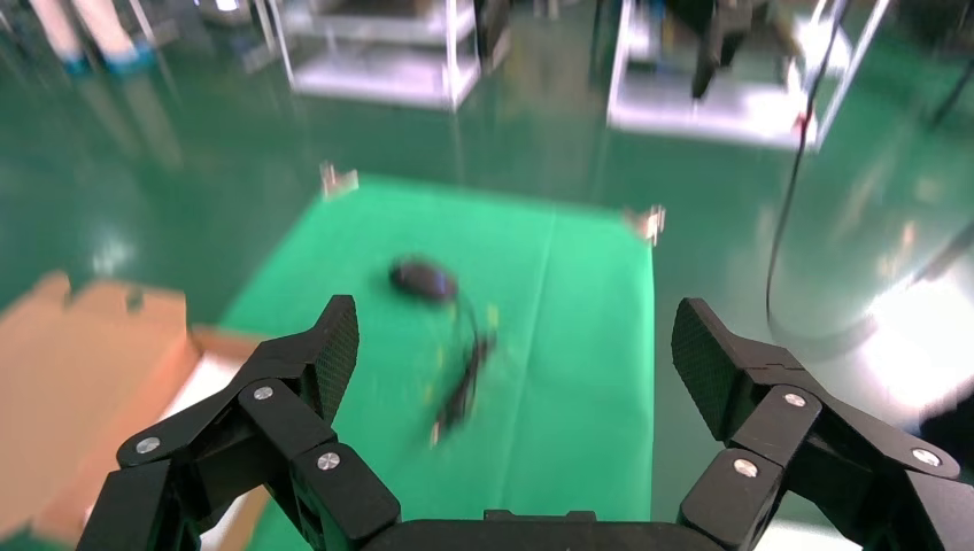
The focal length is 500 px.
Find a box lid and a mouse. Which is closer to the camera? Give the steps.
Box lid: pixel (80, 357), depth: about 60.8 cm
Mouse: pixel (423, 279), depth: about 68.9 cm
Depths: 60.8 < 68.9
Closer to the camera: box lid
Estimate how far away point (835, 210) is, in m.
2.102
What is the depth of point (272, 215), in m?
2.122
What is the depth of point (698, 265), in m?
1.903
